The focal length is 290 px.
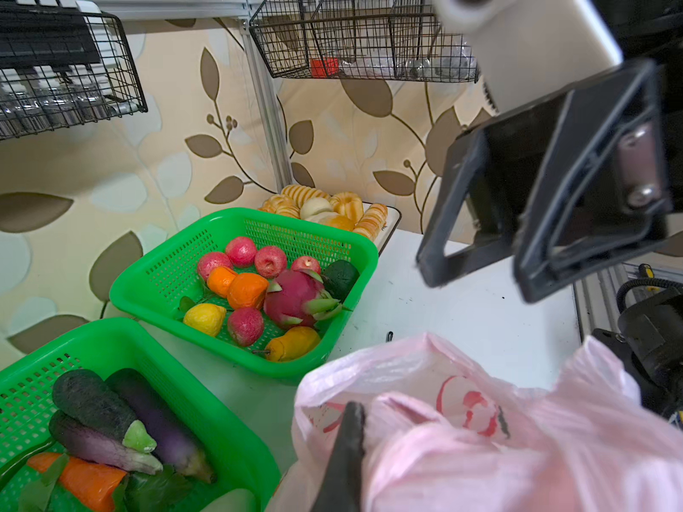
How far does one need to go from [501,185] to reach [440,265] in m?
0.064

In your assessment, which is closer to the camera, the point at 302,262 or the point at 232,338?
the point at 232,338

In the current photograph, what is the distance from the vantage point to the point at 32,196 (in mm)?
423

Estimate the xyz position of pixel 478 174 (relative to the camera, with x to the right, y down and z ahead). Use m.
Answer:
(0.069, -0.038, 0.138)

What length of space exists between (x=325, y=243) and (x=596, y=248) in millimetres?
456

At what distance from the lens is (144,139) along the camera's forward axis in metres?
0.522

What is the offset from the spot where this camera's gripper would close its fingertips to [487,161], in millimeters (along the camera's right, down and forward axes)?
(67, -96, 45)

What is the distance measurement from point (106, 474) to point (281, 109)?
0.702 meters

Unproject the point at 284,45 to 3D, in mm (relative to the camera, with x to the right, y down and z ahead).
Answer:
(-112, -402, 596)

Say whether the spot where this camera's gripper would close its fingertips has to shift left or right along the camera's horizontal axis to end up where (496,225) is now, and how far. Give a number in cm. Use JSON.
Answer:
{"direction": "right", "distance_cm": 7.3}

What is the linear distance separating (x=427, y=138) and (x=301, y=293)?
16.32 inches

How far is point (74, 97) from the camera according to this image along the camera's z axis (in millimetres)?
307

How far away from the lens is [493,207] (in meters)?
0.141

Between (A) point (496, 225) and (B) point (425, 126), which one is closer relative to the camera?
(A) point (496, 225)

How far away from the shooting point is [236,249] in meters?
0.577

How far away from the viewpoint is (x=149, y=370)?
387 mm

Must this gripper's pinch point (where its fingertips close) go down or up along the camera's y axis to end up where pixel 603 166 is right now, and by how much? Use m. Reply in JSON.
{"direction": "up", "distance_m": 0.082}

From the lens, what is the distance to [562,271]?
3.40 inches

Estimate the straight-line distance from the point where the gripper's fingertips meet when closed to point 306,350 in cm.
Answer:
29.3

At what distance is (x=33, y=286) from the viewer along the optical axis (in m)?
0.444

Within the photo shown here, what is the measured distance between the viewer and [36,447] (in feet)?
1.248

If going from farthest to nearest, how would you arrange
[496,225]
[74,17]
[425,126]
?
[425,126], [74,17], [496,225]

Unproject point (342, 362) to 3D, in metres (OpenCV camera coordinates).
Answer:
(0.001, 0.044, 0.126)

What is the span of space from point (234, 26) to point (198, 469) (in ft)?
2.410

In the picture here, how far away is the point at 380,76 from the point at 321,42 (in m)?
0.176

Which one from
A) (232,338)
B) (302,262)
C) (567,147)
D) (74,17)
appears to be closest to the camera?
(567,147)
